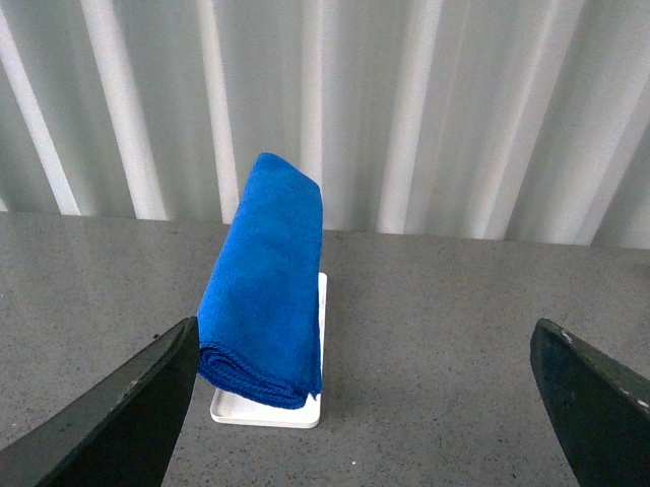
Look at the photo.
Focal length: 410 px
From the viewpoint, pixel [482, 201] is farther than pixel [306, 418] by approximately 29.2 cm.
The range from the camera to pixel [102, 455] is 6.3 cm.
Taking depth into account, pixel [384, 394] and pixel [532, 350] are 34.4 cm apart.
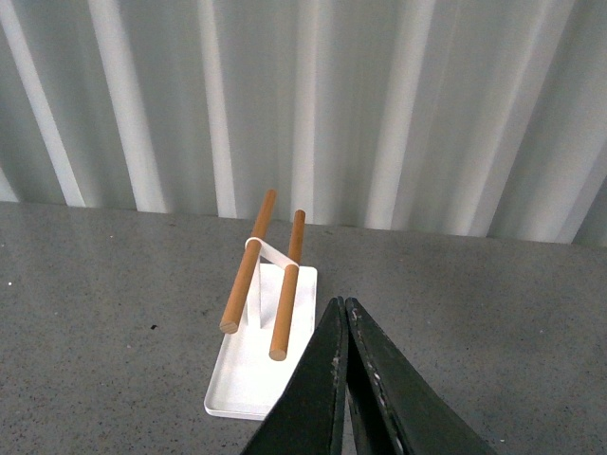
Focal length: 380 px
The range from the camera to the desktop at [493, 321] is 50.2 cm.
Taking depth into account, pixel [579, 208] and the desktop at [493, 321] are 30.9 cm apart.
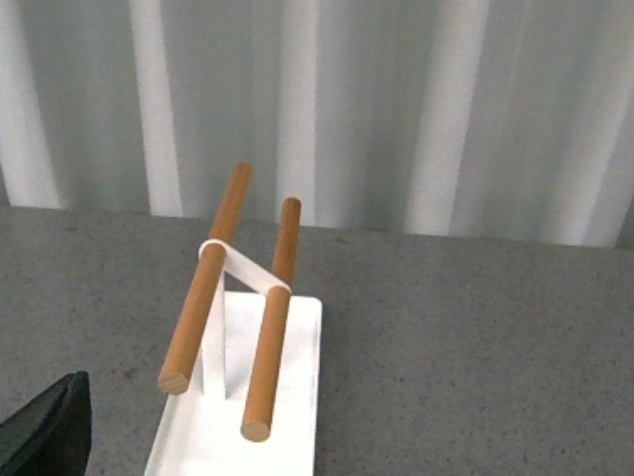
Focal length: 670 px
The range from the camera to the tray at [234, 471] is 42.7 cm.
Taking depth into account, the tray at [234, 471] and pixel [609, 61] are 49.2 cm apart.
